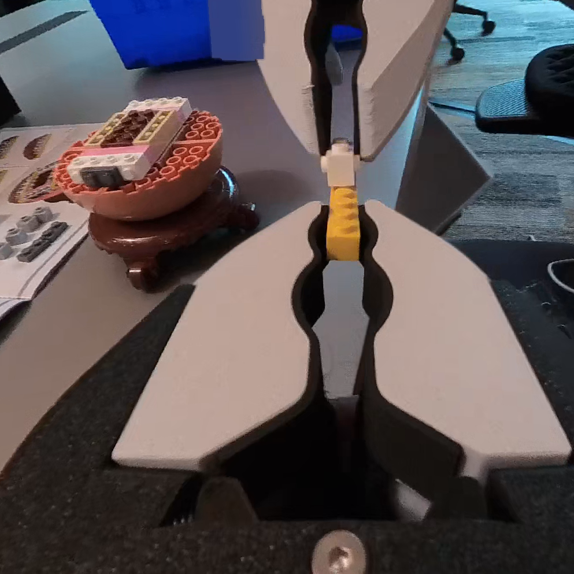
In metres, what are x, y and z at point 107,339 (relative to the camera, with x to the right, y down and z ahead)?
(-0.077, 0.021, 0.221)

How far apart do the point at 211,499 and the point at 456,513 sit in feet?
0.100

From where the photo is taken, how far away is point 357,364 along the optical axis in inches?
7.16

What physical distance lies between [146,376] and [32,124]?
0.432 m

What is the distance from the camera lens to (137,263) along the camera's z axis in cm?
23.0

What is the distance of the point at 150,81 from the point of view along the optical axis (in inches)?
18.14

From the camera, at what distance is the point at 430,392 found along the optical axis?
2.84 inches

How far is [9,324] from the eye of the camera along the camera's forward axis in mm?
241

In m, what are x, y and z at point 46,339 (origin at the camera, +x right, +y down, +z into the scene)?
(-0.106, 0.022, 0.228)

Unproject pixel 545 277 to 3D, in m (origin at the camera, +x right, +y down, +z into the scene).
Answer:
(0.172, -0.007, 0.291)

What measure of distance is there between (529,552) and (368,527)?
0.057 ft

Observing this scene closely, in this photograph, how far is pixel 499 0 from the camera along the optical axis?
2.420m

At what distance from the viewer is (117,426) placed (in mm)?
75

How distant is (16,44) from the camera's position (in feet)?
2.159

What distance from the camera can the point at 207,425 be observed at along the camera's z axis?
0.073m
